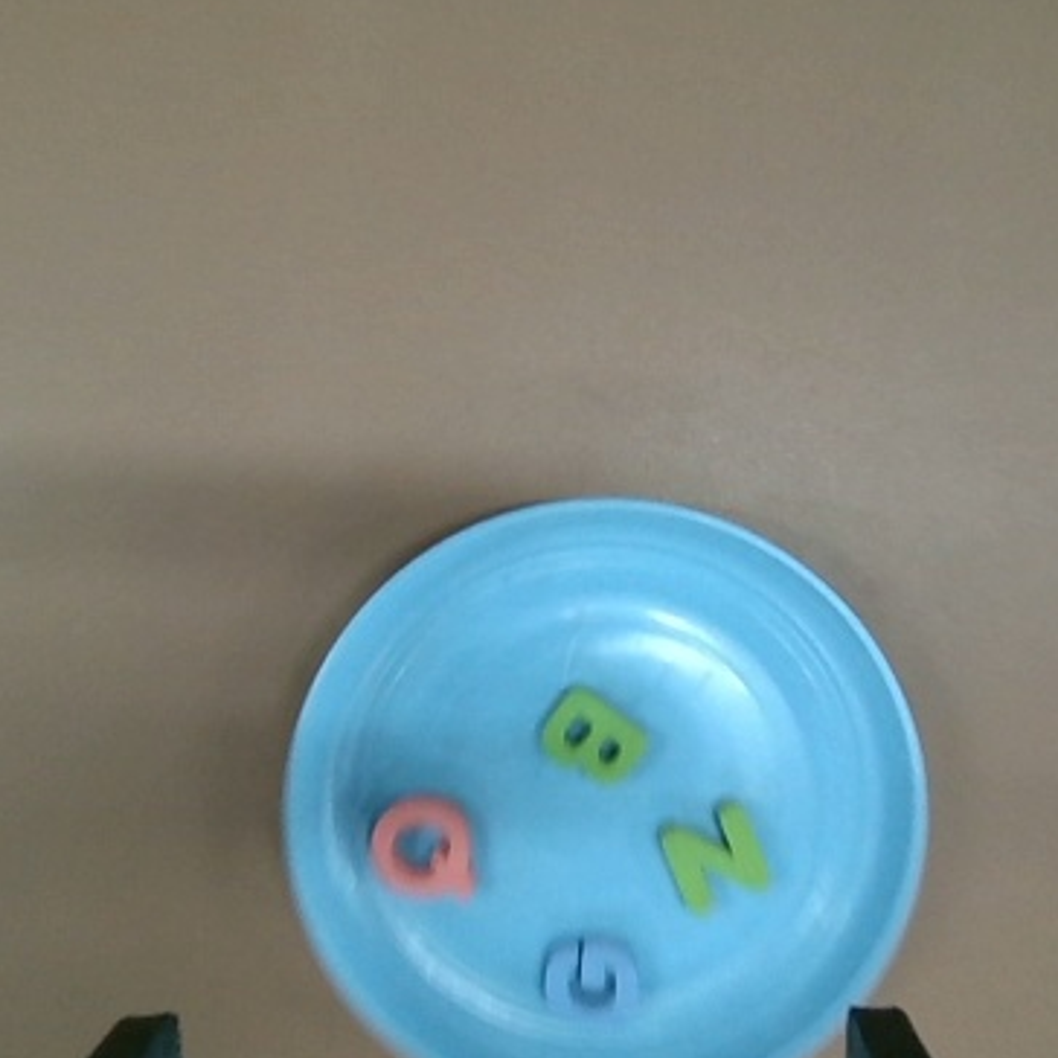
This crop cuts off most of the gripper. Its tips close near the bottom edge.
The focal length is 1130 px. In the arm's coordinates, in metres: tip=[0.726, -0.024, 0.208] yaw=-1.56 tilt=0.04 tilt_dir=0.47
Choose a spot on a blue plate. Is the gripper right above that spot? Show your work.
Blue plate: at (603, 783)
Where the gripper would land: (558, 755)
Error right in the image: about 0.015 m
Error up in the image: about -0.011 m
Image right, in the arm's axes = (cos(yaw), sin(yaw)) = (cos(-1.56), sin(-1.56)) = (0.011, -1.000)
Image up, in the arm's axes = (-sin(yaw), cos(yaw)) = (1.000, 0.011)
Move = error right * image right + error up * image up = 0.015 * (0.011, -1.000) + (-0.011) * (1.000, 0.011) = (-0.011, -0.015) m
Target = tip + move = (0.726, -0.024) + (-0.011, -0.015) = (0.715, -0.039) m
Length of the move = sqrt((-0.011)^2 + (-0.015)^2) = 0.019 m
Lined up (within 0.02 m)? 0.019 < 0.02, so yes
